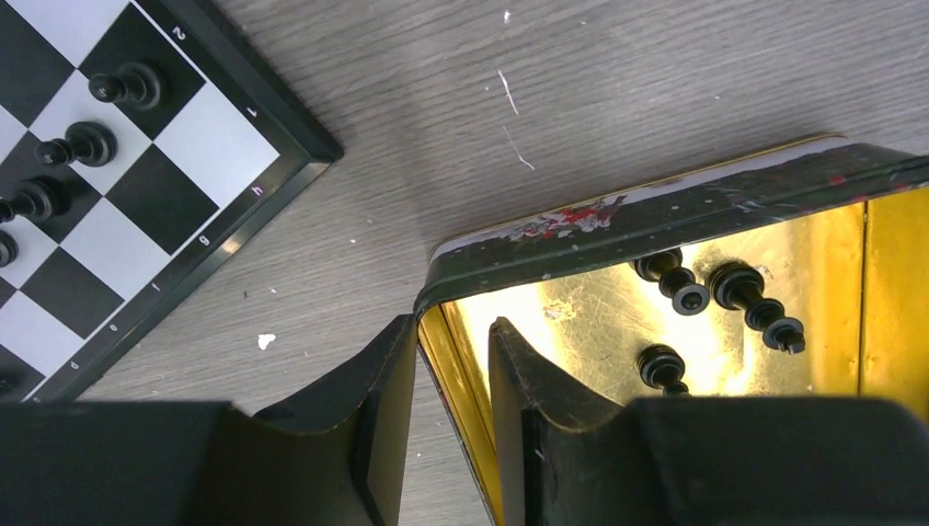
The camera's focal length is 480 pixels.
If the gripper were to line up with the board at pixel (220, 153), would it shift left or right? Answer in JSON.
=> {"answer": "left"}
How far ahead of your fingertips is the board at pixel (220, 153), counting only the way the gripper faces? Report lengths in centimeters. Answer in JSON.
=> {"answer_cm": 5.8}
